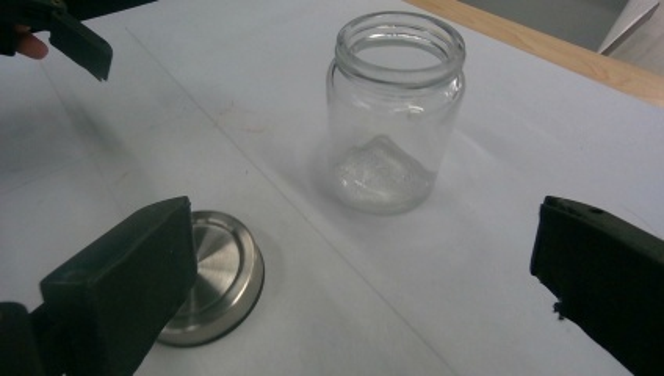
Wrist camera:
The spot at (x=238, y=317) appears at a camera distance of 0.178 m.
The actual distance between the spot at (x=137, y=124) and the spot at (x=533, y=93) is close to 0.353 m.
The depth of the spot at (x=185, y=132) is 0.279 m.
